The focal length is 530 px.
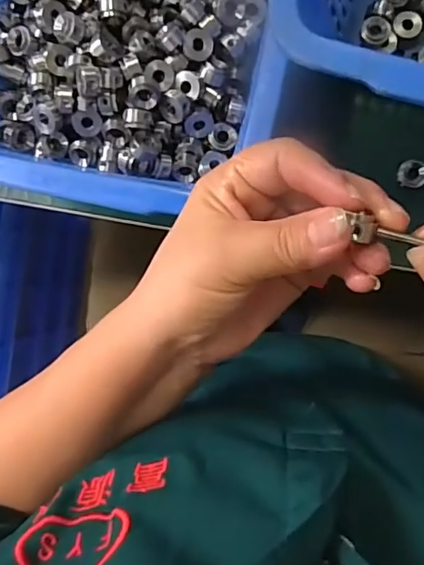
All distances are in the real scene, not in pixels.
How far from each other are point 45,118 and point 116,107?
50mm

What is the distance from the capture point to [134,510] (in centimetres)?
22.2

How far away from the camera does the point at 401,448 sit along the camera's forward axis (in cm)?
25.8

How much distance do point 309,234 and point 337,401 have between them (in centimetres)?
13.5

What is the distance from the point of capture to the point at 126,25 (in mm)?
330

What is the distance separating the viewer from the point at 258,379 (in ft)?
1.138

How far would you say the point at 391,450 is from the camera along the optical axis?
255 millimetres

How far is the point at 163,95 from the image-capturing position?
1.058ft

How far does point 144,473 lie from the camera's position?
0.242 meters

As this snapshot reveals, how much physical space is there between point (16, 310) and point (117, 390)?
69.4 cm

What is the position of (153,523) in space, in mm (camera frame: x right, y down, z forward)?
(-23, 93, 215)

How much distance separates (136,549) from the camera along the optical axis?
206 mm

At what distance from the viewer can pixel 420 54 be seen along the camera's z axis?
35.9 cm

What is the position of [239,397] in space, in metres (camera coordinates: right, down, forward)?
(0.016, 0.064, 0.311)

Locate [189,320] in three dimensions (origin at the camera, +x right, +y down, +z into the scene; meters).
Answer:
(-0.010, 0.016, 0.241)

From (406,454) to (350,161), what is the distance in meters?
0.210

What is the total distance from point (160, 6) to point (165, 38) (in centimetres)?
3.0

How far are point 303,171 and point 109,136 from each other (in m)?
0.170
